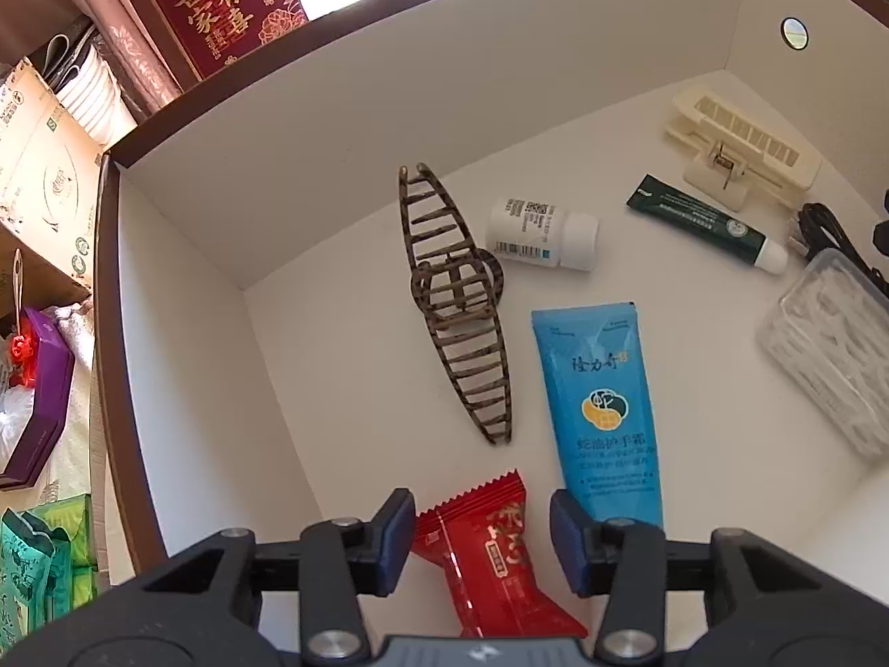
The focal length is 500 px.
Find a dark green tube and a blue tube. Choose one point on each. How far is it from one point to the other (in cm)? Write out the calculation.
Dark green tube: at (703, 228), depth ≈ 21.6 cm
Blue tube: at (597, 401), depth ≈ 19.6 cm
Difference across the image ≈ 10.0 cm
Depth difference = 21.6 - 19.6 = 2.0 cm
Distance = √(difference across the image² + depth difference²) = √(10.0² + 2.0²) = 10.2 cm
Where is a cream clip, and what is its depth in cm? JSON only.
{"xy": [740, 144], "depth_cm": 20.9}
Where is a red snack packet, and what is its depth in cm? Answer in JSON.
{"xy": [493, 559], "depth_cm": 16.5}
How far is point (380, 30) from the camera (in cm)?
16.1
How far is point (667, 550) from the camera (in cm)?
9.2
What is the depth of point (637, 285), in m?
0.220
